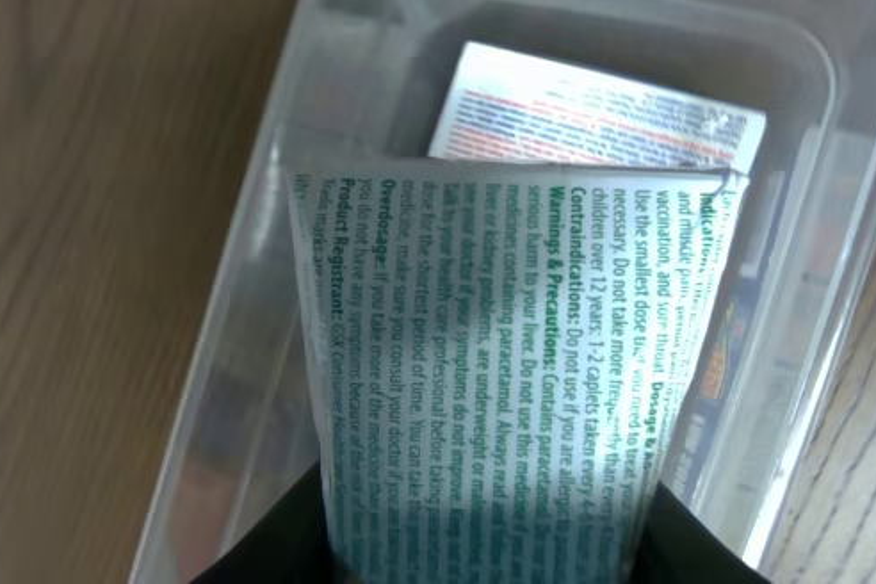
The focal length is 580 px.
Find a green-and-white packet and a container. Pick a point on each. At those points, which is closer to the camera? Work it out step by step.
Green-and-white packet: at (511, 283), depth ≈ 6.4 cm
Container: at (787, 29), depth ≈ 20.3 cm
Depths: 6.4 < 20.3
Closer: green-and-white packet
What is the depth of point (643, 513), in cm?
6.7
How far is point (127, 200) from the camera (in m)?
0.274
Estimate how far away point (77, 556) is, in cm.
27.4
